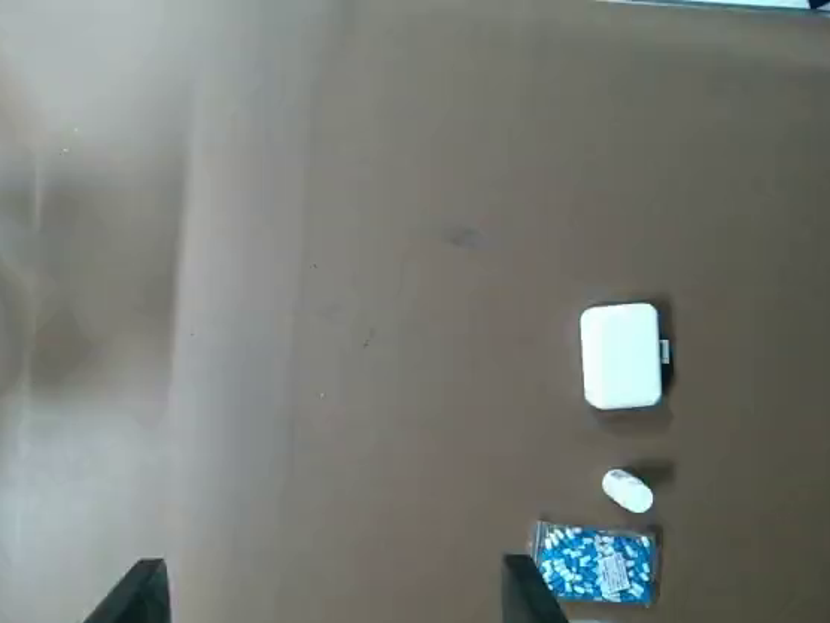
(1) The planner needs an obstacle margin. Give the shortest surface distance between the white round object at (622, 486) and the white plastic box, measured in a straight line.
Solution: 70 millimetres
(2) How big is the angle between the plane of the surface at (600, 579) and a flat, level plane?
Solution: 1°
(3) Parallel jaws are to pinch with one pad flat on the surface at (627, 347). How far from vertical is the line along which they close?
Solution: 3°
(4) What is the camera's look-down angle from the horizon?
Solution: 86°
